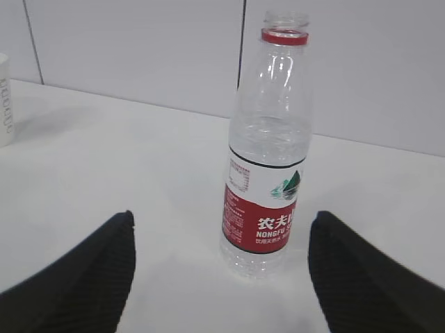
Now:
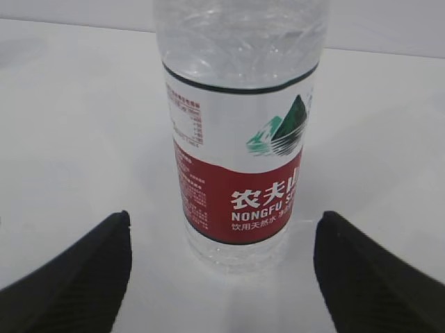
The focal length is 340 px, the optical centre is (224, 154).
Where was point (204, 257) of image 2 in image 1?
[233, 264]
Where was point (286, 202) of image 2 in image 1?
[287, 229]
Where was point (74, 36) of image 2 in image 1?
[125, 110]
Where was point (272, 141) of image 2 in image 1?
[283, 191]
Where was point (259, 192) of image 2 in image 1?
[273, 220]
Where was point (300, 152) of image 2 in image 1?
[295, 201]
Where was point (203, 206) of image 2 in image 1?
[240, 227]
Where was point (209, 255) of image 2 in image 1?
[237, 262]
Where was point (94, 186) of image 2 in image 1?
[154, 218]
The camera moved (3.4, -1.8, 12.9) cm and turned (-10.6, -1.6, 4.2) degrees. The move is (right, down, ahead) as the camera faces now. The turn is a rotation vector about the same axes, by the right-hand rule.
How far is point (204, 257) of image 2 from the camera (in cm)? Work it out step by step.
Same point in image 1: (233, 264)
Lens distortion: small
Corrected for the turn = (233, 264) rotated by (10.6, 1.6, -4.2) degrees = (247, 197)
Parallax in y = 197 − 257 = -60 px
Pixels from centre = 197 − 154 = 43 px
Depth = (focal length × move down − pixels from centre × move ahead) / parallax = (340 × (-1.8) − 43 × 12.9) / (-60) = (-612 − 554.7) / (-60) = -1166.7 / (-60) = 19.4 cm
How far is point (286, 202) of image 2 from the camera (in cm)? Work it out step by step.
Same point in image 1: (287, 229)
Lens distortion: small
Corrected for the turn = (287, 229) rotated by (10.6, 1.6, -4.2) degrees = (298, 160)
Parallax in y = 160 − 202 = -42 px
Pixels from centre = 160 − 154 = 6 px
Depth = (focal length × move down − pixels from centre × move ahead) / parallax = (340 × (-1.8) − 6 × 12.9) / (-42) = (-612 − 77.4) / (-42) = -689.4 / (-42) = 16.4 cm
